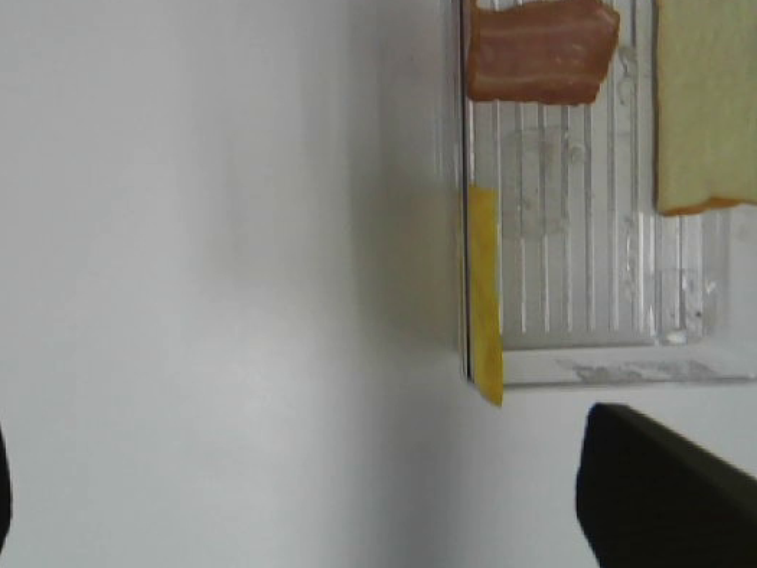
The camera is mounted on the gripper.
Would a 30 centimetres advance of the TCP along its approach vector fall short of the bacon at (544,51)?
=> no
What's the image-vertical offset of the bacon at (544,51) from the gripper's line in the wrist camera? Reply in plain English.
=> Estimate: 5.0 centimetres up.
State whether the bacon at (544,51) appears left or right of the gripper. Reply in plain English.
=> Should be right.
